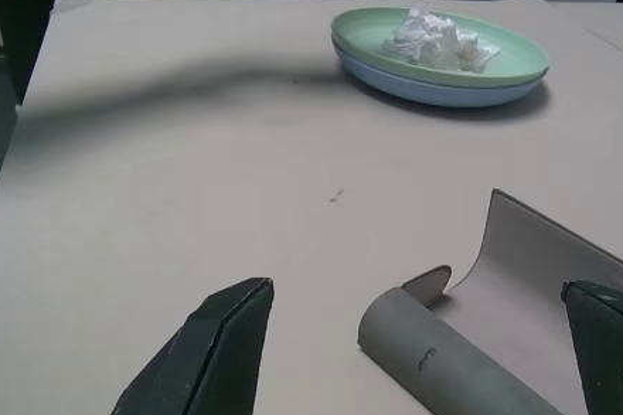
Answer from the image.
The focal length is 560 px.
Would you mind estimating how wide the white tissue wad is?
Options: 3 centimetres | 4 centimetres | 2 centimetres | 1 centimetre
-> 4 centimetres
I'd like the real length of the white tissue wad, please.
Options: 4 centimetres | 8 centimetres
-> 8 centimetres
